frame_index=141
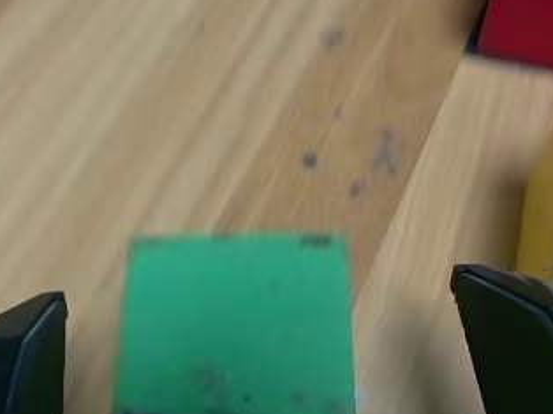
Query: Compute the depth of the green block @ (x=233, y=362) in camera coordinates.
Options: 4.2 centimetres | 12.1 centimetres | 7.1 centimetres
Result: 12.1 centimetres
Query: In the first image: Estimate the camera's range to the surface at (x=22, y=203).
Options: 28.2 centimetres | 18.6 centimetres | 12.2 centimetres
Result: 18.6 centimetres
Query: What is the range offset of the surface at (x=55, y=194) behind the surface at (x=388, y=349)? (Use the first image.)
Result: 2.6 centimetres.
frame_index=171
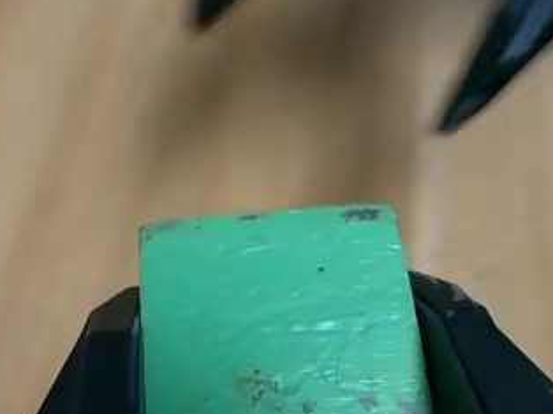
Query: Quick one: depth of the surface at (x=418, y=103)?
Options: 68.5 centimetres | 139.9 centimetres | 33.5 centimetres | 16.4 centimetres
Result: 33.5 centimetres
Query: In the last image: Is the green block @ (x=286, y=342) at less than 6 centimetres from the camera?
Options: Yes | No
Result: No
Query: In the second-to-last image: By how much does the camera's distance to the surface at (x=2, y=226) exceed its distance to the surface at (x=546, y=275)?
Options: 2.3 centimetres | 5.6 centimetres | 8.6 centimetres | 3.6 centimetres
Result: 3.6 centimetres
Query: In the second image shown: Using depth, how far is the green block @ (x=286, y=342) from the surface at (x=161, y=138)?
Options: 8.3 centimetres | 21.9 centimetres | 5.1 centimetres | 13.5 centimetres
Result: 21.9 centimetres
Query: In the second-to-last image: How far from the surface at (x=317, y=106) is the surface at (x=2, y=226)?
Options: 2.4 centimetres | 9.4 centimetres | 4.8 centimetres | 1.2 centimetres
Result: 9.4 centimetres
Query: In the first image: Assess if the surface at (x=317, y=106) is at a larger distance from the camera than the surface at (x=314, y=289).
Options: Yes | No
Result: Yes
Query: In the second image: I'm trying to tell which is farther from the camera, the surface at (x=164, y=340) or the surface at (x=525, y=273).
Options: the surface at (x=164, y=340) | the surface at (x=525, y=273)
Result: the surface at (x=525, y=273)
